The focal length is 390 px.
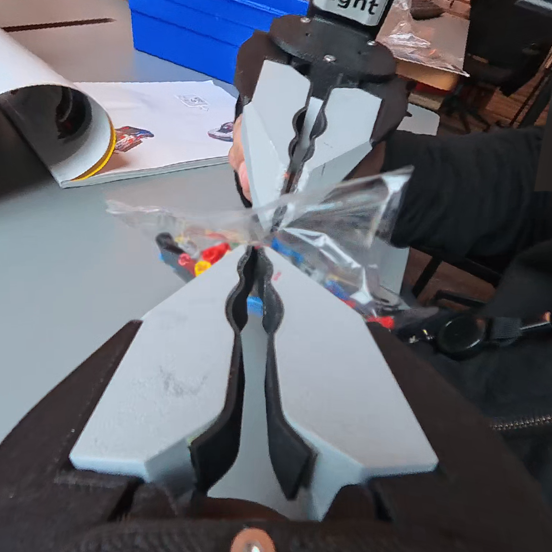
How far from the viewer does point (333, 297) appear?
10.4 centimetres

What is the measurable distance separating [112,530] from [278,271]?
0.08 metres

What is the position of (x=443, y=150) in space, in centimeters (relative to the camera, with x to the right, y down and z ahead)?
(13.6, -10.3, 32.9)

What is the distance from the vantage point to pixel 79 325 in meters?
0.20

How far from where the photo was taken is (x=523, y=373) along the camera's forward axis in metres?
0.22

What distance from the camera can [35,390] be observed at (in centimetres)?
17.2

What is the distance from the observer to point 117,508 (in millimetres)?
57

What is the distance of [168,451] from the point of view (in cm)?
6.4

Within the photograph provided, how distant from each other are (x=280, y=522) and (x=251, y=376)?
0.16 metres

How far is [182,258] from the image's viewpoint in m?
0.15

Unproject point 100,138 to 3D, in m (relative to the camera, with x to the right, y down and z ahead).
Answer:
(-0.137, -0.106, 0.294)

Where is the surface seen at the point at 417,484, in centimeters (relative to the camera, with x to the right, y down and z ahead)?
(2.2, 3.3, 6.2)

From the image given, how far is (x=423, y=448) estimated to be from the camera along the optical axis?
0.222ft

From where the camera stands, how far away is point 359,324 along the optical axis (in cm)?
9.5
